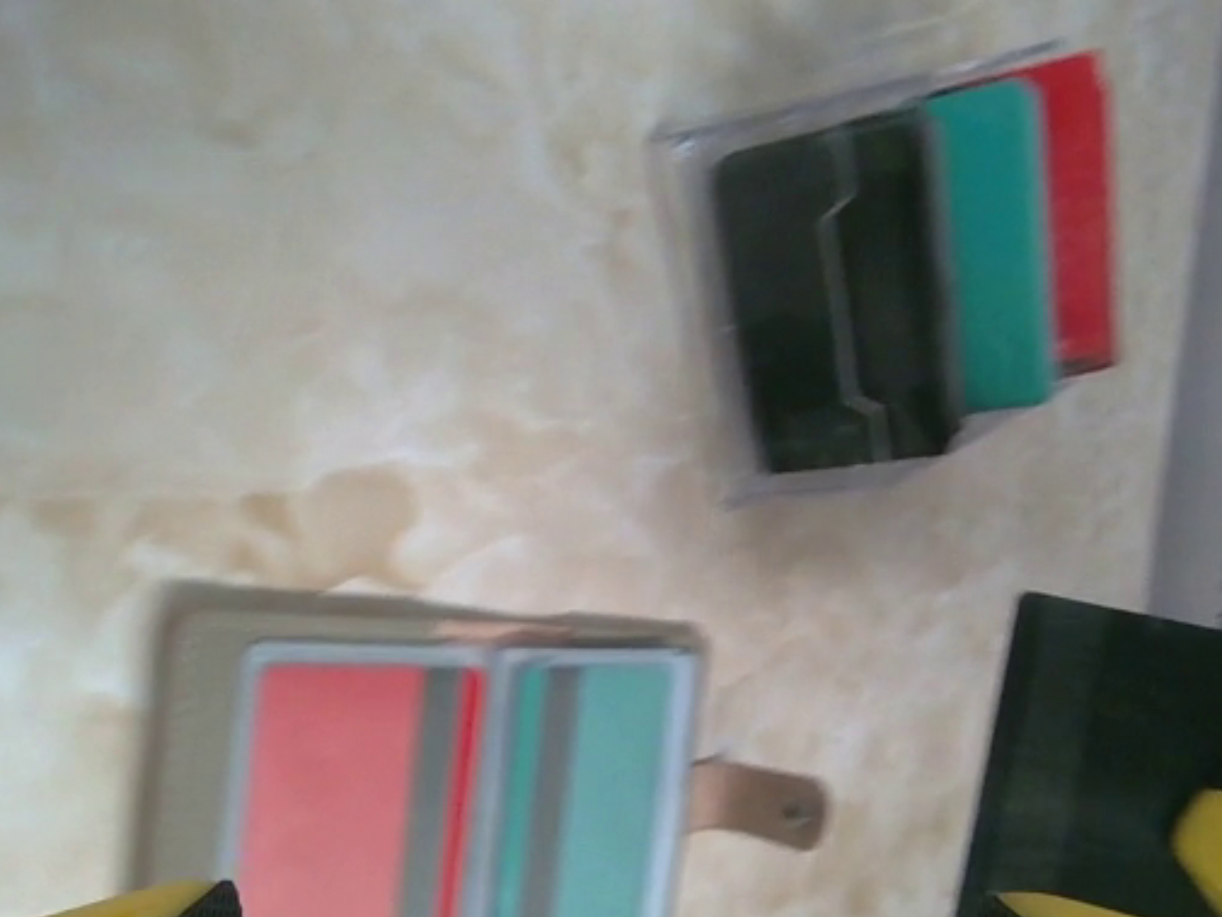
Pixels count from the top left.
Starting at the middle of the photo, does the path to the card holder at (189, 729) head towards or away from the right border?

away from

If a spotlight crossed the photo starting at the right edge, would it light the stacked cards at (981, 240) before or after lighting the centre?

before

